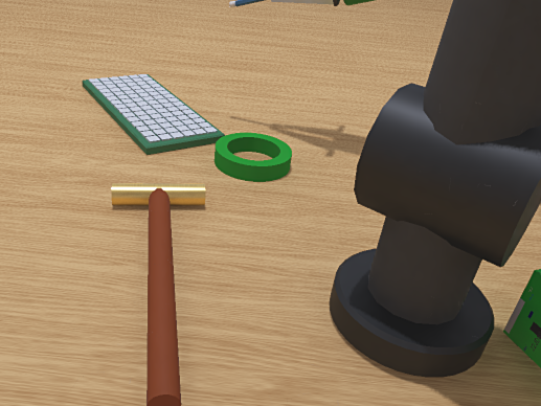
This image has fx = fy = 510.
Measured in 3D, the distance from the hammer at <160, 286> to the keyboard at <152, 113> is forty-three centimetres.
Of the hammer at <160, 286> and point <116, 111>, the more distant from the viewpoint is point <116, 111>.
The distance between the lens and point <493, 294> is fifty-five centimetres.
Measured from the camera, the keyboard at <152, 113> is eighty-one centimetres away.
